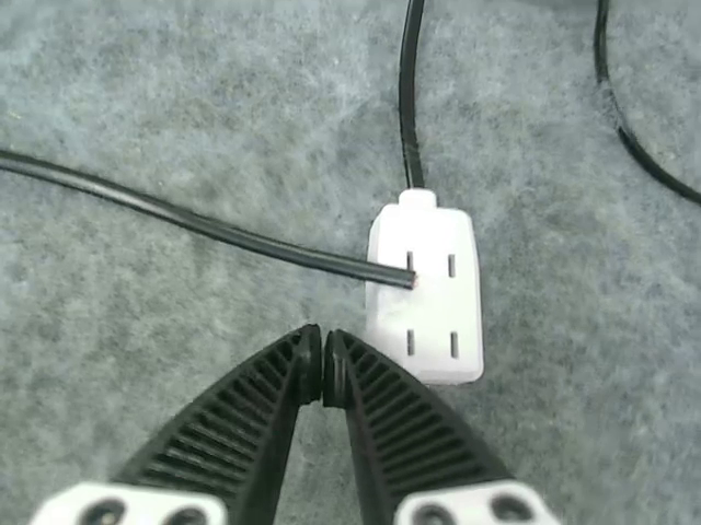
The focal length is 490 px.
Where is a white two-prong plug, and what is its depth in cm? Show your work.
Position in the image: (427, 327)
Edge pixels: (366, 289), (478, 284)
Size in pixels = sqrt((478 - 366)^2 + (289 - 284)^2) = 112 px
Real size ≈ 3.1 cm
Depth = focal length * real size / size in pixels = 490 * 3.1 / 112 = 13.6 cm
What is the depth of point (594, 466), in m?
0.15
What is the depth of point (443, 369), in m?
0.13
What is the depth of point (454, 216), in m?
0.14
